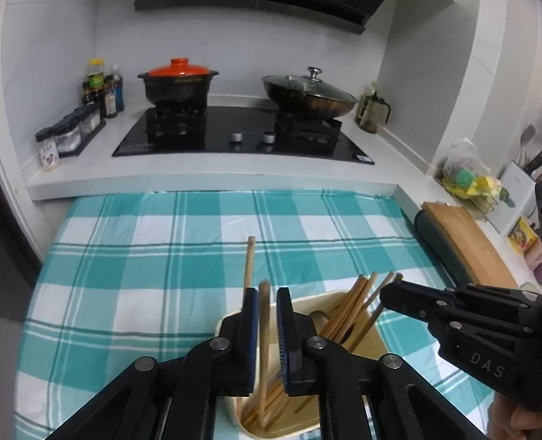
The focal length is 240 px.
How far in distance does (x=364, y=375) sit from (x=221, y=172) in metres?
0.491

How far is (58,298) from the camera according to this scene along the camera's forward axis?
0.272 metres

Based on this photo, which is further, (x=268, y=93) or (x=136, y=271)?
(x=268, y=93)

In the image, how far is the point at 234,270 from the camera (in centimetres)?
39.1

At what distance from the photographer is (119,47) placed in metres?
0.637

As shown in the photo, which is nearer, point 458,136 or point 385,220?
point 385,220

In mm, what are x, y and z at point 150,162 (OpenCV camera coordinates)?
(-275, -134, 501)

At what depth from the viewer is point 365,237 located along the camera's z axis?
50.9 cm

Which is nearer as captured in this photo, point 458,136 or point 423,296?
point 423,296

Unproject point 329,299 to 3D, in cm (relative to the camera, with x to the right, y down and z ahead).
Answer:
(6.3, 8.5, 24.7)

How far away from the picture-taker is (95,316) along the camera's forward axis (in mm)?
275

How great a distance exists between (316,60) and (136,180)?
33.86 inches

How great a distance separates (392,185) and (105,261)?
710mm

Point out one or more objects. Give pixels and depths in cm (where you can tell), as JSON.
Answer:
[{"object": "orange-lidded pot", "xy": [179, 80], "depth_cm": 54.2}, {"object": "black hob", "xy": [242, 134]}, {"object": "cream container", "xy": [341, 300], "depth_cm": 24.8}, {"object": "lidded wok", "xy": [310, 94], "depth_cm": 59.0}, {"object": "checked tablecloth", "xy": [148, 248], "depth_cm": 38.9}, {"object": "chopstick", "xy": [264, 327]}]

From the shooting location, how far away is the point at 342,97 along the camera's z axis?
2.135 ft

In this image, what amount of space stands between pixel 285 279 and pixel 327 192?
279 millimetres

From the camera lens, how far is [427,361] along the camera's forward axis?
29.8 cm

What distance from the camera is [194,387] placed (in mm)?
55
